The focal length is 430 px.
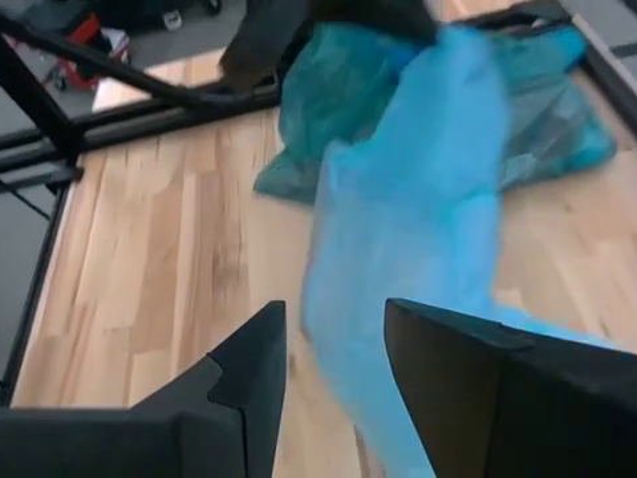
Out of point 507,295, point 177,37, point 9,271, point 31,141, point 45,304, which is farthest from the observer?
point 177,37

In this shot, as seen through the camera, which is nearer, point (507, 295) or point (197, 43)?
point (507, 295)

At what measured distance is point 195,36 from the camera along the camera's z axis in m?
2.222

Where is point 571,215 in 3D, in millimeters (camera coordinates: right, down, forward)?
(262, -24, 458)

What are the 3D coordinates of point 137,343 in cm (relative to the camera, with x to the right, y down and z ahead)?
(-20.0, 11.5, 45.8)

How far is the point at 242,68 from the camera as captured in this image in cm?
20.9

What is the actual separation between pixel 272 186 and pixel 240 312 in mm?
164

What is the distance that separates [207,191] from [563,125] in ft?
1.358

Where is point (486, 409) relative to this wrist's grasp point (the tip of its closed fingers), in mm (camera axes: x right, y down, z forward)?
(18, 4, -51)

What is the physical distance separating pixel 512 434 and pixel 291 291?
417 millimetres

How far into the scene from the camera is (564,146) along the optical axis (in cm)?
45.2

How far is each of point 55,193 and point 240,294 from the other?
372 mm

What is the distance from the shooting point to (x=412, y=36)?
25.8 centimetres

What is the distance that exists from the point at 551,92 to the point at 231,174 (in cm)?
37.8

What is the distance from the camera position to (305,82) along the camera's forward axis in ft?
1.498

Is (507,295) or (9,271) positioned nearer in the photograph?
(507,295)

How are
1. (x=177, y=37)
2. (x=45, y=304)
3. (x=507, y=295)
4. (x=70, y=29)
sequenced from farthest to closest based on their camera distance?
(x=177, y=37)
(x=70, y=29)
(x=45, y=304)
(x=507, y=295)

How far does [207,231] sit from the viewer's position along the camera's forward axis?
1.726 feet

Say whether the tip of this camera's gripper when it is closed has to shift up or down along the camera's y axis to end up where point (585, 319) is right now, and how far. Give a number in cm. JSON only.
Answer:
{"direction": "down", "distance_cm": 5.4}

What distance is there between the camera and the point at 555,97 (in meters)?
0.437

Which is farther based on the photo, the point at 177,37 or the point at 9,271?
the point at 177,37

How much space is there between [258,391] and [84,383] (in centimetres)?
46.0

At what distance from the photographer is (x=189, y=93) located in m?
0.602

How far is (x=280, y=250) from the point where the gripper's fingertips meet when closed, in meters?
0.387

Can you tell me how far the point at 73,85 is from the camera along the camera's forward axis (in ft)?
6.829

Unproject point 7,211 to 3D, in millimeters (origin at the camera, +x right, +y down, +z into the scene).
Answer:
(-1346, -117, 1761)

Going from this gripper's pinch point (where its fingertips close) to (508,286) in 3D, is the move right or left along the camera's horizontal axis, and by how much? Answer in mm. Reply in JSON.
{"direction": "right", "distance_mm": 181}
